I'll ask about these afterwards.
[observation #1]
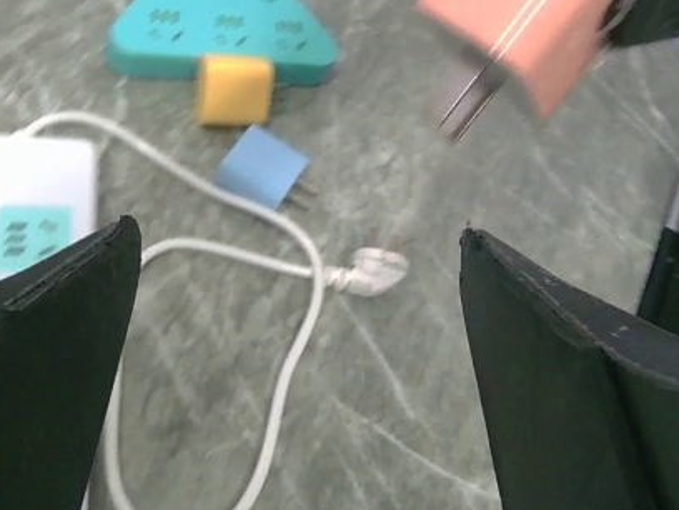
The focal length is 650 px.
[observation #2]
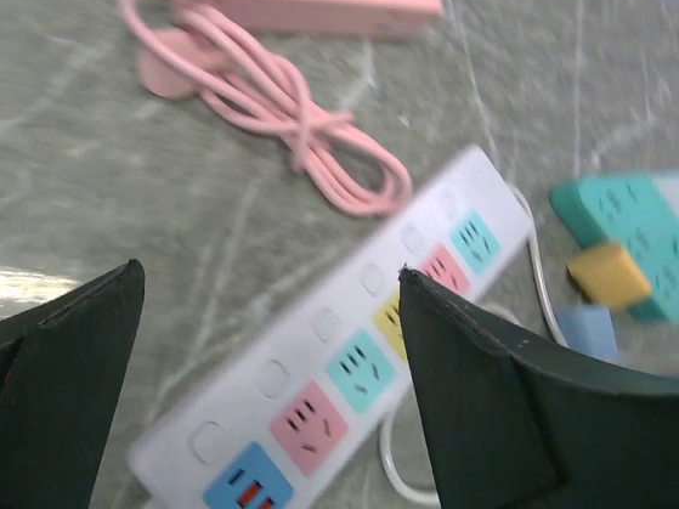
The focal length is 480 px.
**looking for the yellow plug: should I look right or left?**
right

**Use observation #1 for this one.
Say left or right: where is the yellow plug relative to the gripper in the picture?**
left

